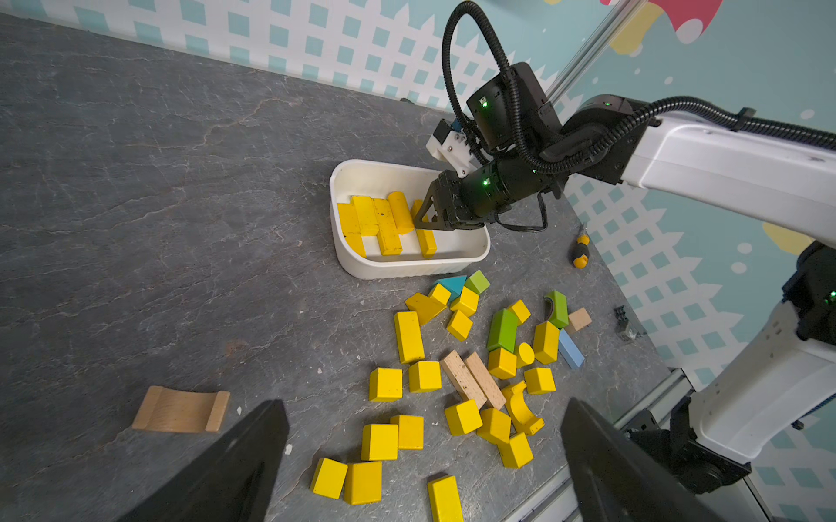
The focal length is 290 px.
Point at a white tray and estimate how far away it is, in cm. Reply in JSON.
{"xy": [358, 178], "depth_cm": 42.5}
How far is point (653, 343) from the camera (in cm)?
69.7
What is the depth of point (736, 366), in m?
0.35
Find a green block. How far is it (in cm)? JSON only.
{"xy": [503, 325], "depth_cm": 44.8}
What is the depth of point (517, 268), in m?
0.57
